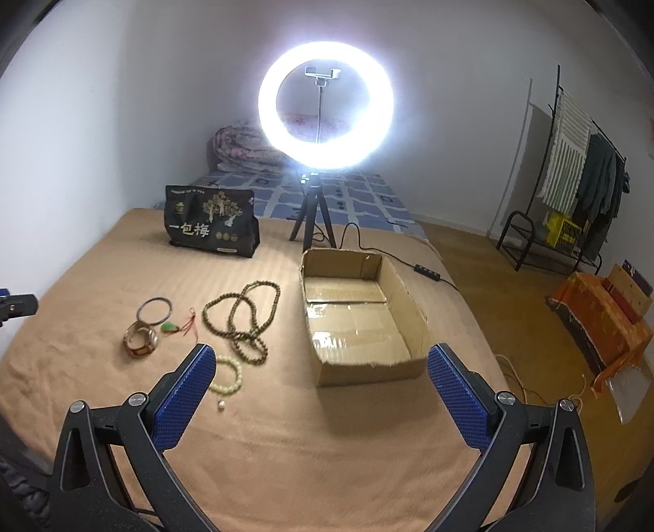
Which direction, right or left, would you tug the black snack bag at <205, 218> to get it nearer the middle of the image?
Right.
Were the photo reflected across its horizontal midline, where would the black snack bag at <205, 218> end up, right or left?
Left.
